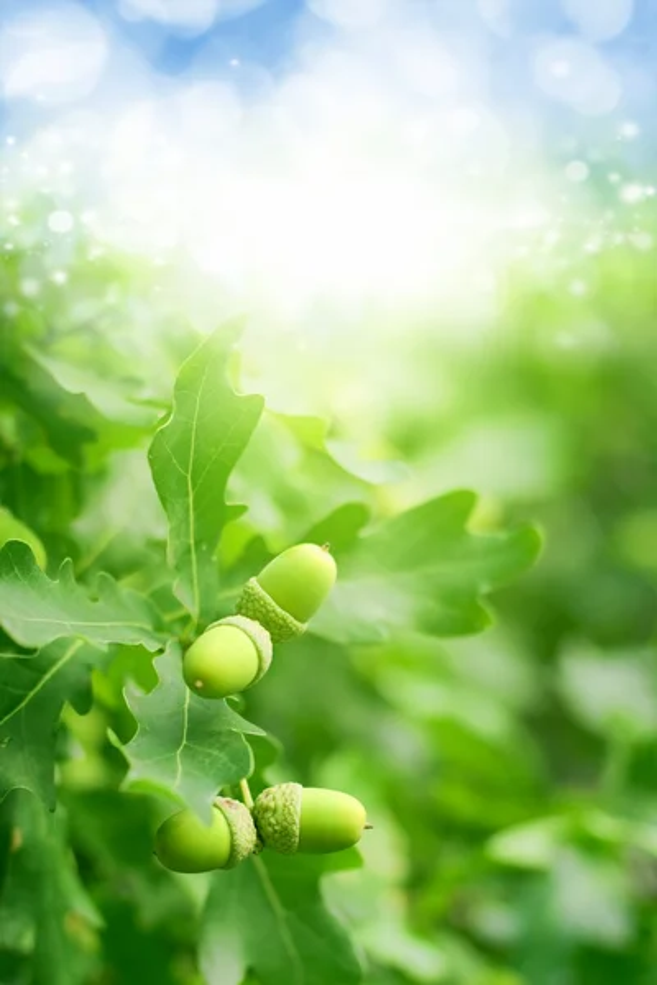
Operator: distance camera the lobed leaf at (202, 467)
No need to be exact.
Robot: Roughly 436 mm.
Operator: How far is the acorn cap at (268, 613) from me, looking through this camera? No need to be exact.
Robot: Somewhere near 414 mm.
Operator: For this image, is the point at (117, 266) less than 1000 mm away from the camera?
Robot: Yep.
